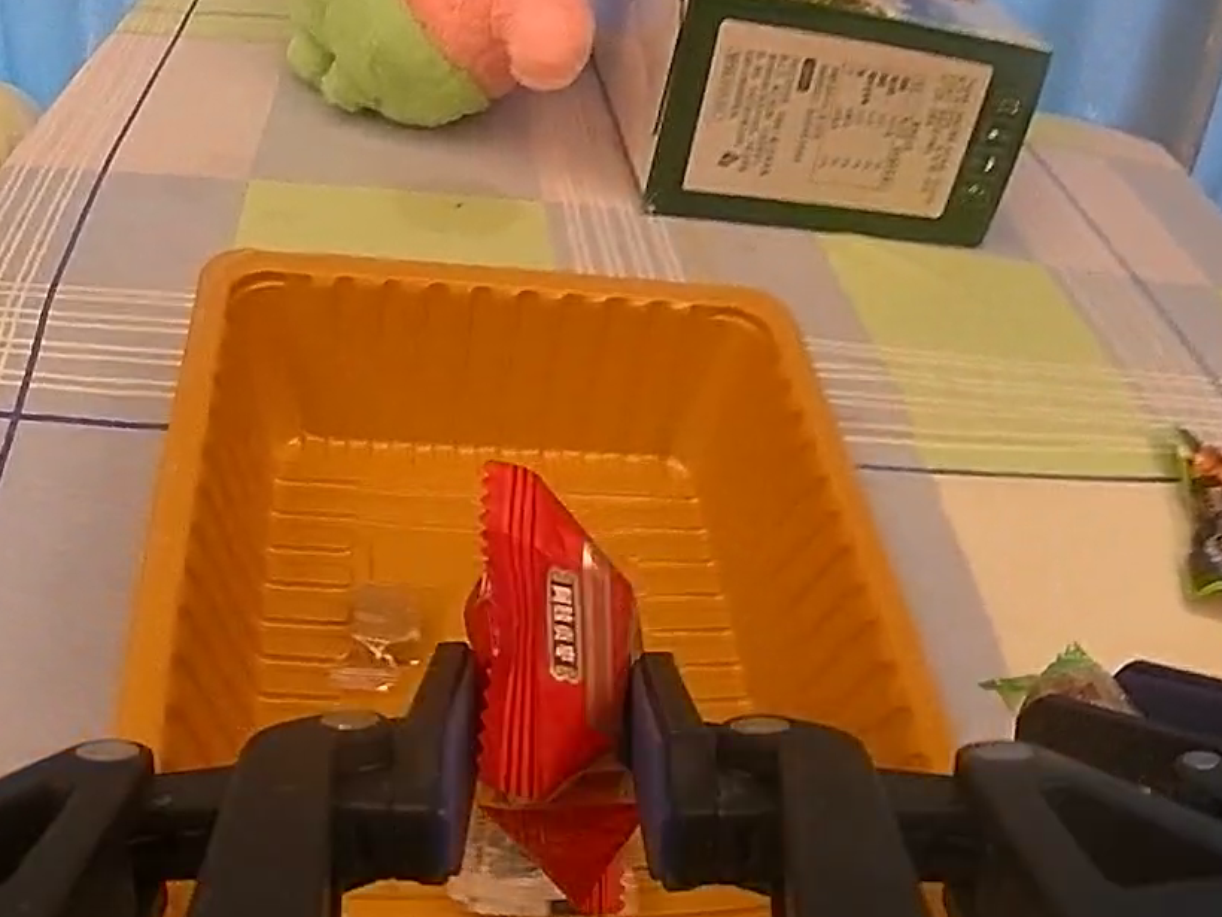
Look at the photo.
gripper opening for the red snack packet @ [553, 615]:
0.02 m
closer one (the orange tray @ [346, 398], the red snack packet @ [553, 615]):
The red snack packet
